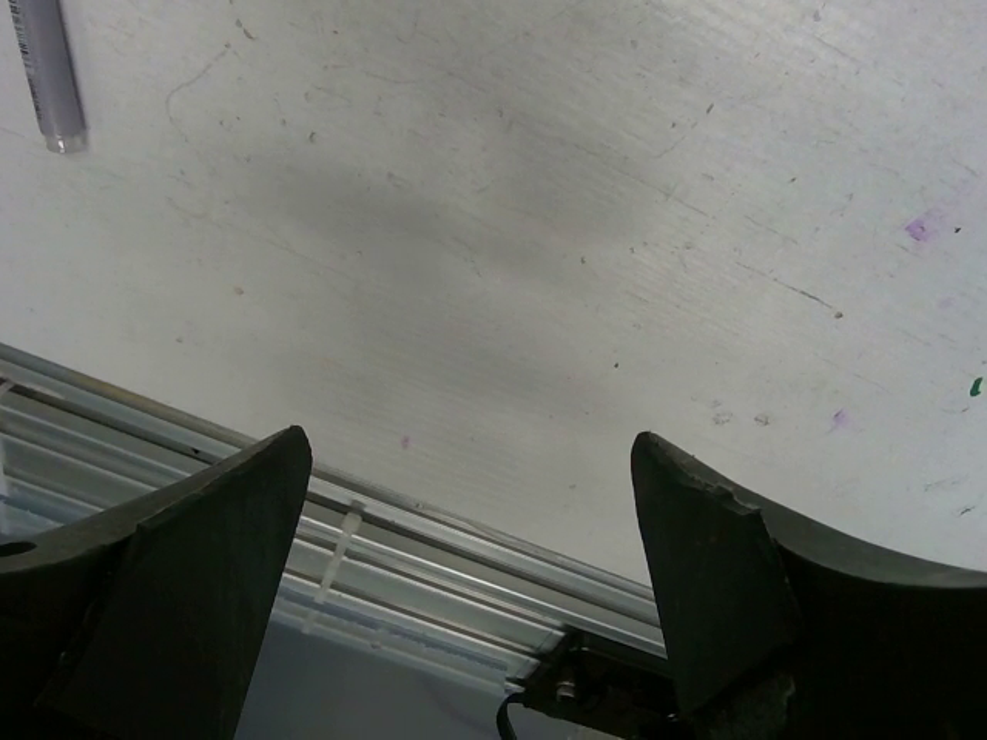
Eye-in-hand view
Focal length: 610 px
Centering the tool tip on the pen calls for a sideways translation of 129 mm left.
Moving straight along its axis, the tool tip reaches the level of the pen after 111 mm.
